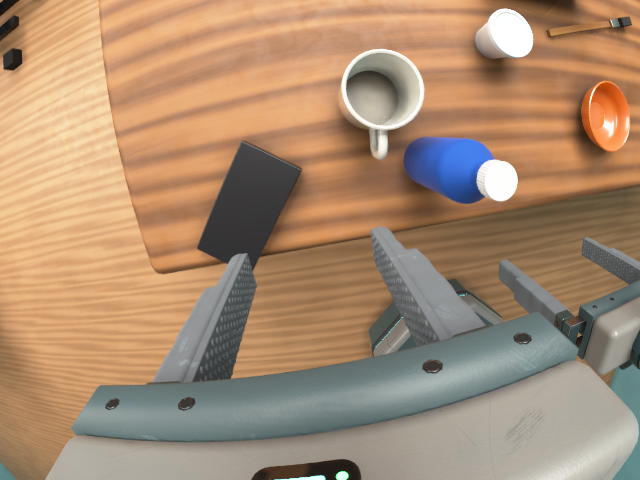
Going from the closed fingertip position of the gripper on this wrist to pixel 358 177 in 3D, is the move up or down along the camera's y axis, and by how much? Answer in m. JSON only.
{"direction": "up", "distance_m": 0.098}

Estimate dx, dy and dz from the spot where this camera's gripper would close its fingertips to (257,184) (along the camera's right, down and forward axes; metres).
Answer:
(-0.078, -0.086, 0.225)

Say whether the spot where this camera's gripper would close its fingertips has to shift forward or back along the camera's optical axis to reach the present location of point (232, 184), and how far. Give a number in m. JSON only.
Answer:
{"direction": "forward", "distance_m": 0.225}

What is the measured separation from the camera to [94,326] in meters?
1.386

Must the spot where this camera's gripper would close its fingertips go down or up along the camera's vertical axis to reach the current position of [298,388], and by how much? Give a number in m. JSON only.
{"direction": "down", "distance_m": 0.022}

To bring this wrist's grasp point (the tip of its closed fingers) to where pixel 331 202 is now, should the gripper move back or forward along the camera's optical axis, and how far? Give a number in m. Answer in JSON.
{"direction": "forward", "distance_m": 0.254}

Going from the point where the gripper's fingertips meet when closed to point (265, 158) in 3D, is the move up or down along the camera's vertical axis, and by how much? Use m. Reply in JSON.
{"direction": "up", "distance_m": 0.119}

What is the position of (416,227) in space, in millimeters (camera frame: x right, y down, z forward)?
(144, -19, 482)

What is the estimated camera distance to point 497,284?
1328 millimetres

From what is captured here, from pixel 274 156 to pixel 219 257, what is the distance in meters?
0.165

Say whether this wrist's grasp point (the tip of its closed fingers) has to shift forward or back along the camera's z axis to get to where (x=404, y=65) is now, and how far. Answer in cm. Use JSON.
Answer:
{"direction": "forward", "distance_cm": 11.8}

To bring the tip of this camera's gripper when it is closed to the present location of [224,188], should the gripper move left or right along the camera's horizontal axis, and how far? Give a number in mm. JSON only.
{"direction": "left", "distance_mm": 125}

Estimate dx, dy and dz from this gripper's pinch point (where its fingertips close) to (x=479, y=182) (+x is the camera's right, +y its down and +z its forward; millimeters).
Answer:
(140, -60, 48)

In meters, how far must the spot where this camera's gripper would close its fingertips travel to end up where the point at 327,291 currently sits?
1.133

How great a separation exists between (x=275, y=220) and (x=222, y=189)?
0.278 feet

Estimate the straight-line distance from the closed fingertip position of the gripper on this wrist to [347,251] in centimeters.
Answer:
107.0

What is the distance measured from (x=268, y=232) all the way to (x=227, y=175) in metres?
0.097

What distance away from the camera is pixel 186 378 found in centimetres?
9.5

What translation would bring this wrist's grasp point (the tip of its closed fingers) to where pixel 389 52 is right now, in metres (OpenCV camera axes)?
(0.079, -0.212, 0.102)

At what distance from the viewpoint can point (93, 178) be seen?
116.3 cm
